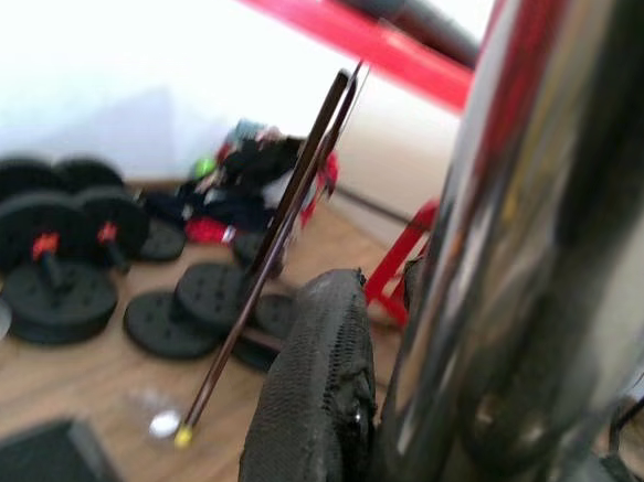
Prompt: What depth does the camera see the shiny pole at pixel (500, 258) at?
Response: 0.058 meters

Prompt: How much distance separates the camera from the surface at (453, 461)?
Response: 0.069 meters

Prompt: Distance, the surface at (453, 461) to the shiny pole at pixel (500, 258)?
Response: 0.034 meters

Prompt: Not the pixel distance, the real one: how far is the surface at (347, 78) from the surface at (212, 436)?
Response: 0.663 meters

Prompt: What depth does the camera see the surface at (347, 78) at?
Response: 0.642 meters

